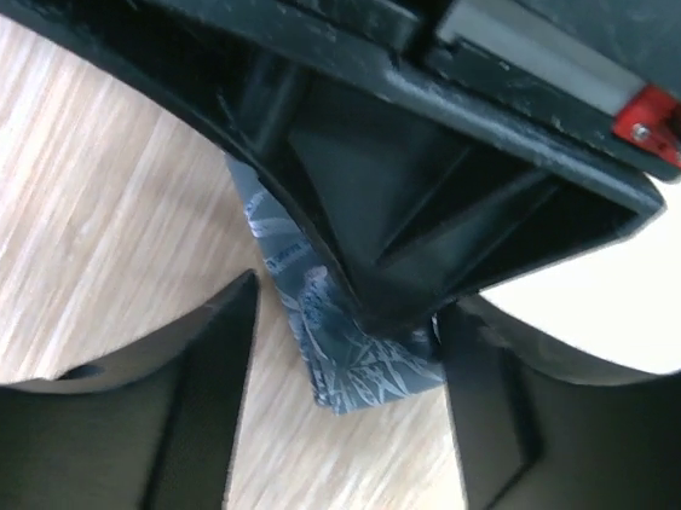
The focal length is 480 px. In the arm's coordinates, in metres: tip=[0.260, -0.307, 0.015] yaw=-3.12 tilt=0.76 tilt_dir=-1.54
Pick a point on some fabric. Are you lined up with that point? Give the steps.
Fabric: at (357, 370)
Spot straight below the gripper: (349, 280)
Offset right in the picture ≈ 0.002 m
Offset up in the picture ≈ -0.024 m
Picture right, in the arm's axes = (cos(yaw), sin(yaw)) = (cos(-3.12), sin(-3.12)) = (-1.000, -0.022)
Picture up, in the arm's axes = (-sin(yaw), cos(yaw)) = (0.022, -1.000)
Move = offset right × picture right + offset up × picture up = 0.002 × (-1.000, -0.022) + (-0.024) × (0.022, -1.000) = (-0.003, 0.024) m
New position = tip + move = (0.260, -0.307) + (-0.003, 0.024) = (0.257, -0.283) m
Length of the move = √((-0.003)² + 0.024²) = 0.024 m
Lined up (within 0.02 m)? 0.024 ≥ 0.02, so no
